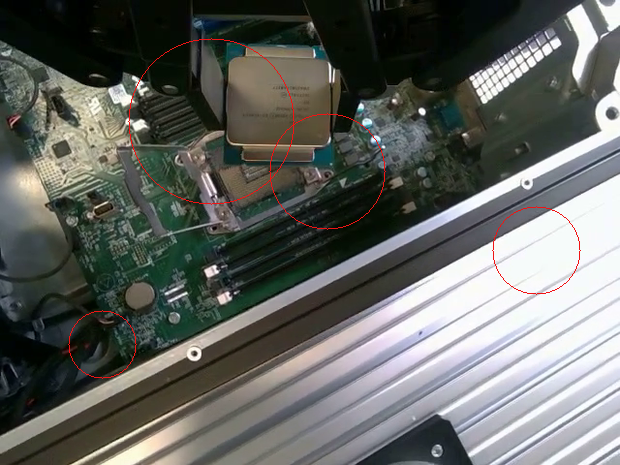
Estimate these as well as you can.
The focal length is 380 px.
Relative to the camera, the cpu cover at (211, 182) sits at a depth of 27.4 centimeters.
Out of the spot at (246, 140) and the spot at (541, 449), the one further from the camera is the spot at (541, 449).
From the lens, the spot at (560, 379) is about 32.2 centimeters away.
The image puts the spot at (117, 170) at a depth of 27.6 centimeters.
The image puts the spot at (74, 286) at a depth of 27.8 centimeters.
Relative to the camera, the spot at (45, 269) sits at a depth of 27.6 centimeters.
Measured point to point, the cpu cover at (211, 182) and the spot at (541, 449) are 34.3 centimeters apart.
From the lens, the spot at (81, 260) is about 26.8 centimeters away.
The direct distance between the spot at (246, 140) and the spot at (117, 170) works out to 18.1 centimeters.
